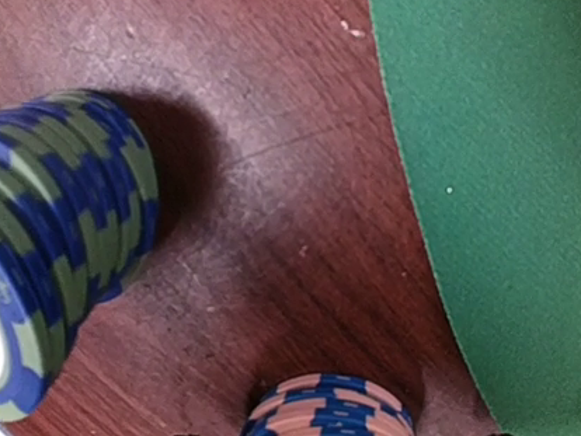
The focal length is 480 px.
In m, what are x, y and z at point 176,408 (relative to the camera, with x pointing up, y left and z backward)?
(-0.048, 0.030, -0.112)

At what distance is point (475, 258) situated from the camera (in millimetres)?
86

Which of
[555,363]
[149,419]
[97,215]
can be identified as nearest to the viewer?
[97,215]

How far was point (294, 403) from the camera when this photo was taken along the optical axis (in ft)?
0.298

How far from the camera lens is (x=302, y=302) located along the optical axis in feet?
0.318

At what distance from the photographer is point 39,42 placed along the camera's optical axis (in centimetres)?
9.0

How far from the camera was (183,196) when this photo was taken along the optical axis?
9.4 cm

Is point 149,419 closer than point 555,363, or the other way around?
point 555,363

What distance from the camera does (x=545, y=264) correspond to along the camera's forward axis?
0.275 feet

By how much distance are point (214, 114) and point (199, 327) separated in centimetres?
4.7

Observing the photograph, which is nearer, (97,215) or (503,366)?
(97,215)

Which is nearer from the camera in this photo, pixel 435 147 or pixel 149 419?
pixel 435 147

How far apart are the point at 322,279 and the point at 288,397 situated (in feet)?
0.084

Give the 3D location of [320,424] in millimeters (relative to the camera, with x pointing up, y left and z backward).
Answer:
(-39, -5, -84)

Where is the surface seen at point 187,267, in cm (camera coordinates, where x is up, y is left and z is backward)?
(-1.0, 2.2, -9.9)

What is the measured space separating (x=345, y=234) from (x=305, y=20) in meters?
0.041

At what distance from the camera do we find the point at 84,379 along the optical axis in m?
0.115

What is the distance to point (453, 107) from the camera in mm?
78

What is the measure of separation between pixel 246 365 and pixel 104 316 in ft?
0.118

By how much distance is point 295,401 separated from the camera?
3.60 inches

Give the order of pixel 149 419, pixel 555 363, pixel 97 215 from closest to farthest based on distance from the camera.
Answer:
pixel 97 215, pixel 555 363, pixel 149 419

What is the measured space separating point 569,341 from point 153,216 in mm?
89
